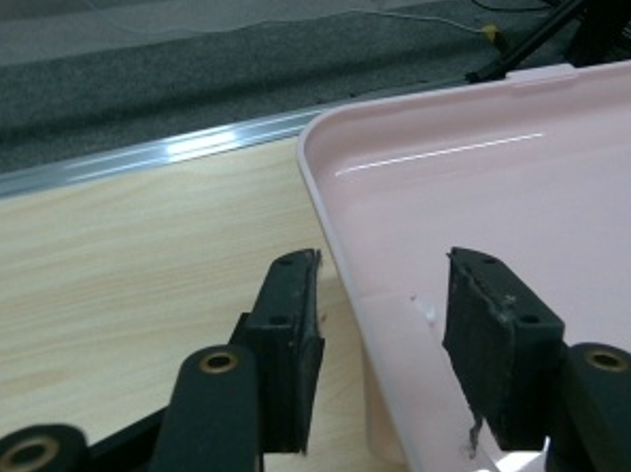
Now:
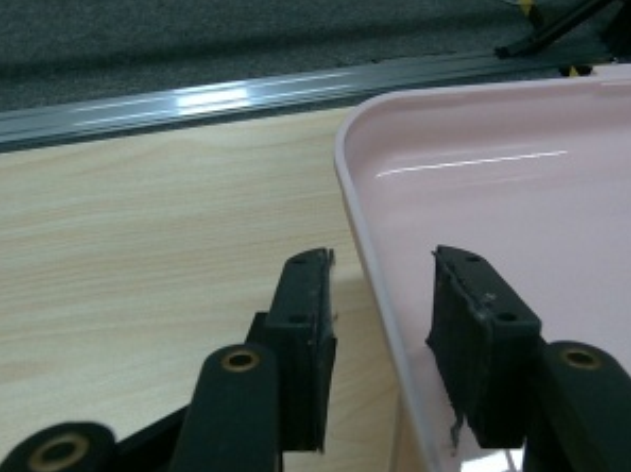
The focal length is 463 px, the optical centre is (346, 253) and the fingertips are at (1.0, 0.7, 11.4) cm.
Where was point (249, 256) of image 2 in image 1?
[243, 264]
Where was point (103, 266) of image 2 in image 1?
[113, 284]
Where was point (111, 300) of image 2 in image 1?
[123, 312]
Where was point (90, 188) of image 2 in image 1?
[98, 218]
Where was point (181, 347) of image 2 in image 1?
[186, 348]
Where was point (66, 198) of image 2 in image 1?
[78, 229]
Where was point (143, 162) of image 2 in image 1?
[142, 194]
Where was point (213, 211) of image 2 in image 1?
[208, 229]
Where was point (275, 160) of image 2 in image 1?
[260, 182]
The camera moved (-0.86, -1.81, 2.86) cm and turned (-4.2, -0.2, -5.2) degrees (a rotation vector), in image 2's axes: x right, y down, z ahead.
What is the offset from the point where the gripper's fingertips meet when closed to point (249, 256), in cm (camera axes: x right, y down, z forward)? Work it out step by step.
In image 1: (243, 264)
Lens distortion: small
Without the rotation = (243, 264) rotated by (4.2, 0.2, 5.2) degrees = (245, 221)
Parallax in y = 221 − 256 = -35 px
Pixels from centre = 221 − 253 = -32 px
Depth = (focal length × move down − pixels from centre × move ahead) ÷ parallax = (463 × (-1.81) − (-32) × 2.86) ÷ (-35) = (-838.03 − (-91.52)) ÷ (-35) = -746.51 ÷ (-35) = 21.3 cm
Right of the camera = (x − centre x) × depth ÷ focal length = (249 − 346) × 21.3 ÷ 463 = -4.5 cm
Down from the camera = (y − centre y) × depth ÷ focal length = (256 − 253) × 21.3 ÷ 463 = 0.1 cm
From the fingertips = (right, down, depth) − fingertips = (-4.5, 0.1, 21.3) − (1.0, 0.7, 11.4) = (-5.5, -0.6, 9.9) cm
If I closed now, would that point be between the fingertips? no
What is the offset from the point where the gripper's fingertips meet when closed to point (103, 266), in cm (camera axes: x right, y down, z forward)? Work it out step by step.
In image 1: (113, 284)
Lens distortion: small
Without the rotation = (113, 284) rotated by (4.2, 0.2, 5.2) degrees = (115, 229)
Parallax in y = 229 − 266 = -37 px
Pixels from centre = 229 − 253 = -24 px
Depth = (focal length × move down − pixels from centre × move ahead) ÷ parallax = (463 × (-1.81) − (-24) × 2.86) ÷ (-37) = (-838.03 − (-68.64)) ÷ (-37) = -769.39 ÷ (-37) = 20.8 cm
Right of the camera = (x − centre x) × depth ÷ focal length = (103 − 346) × 20.8 ÷ 463 = -10.9 cm
Down from the camera = (y − centre y) × depth ÷ focal length = (266 − 253) × 20.8 ÷ 463 = 0.6 cm
From the fingertips = (right, down, depth) − fingertips = (-10.9, 0.6, 20.8) − (1.0, 0.7, 11.4) = (-11.9, -0.1, 9.4) cm
If I closed now, would that point be between the fingertips? no
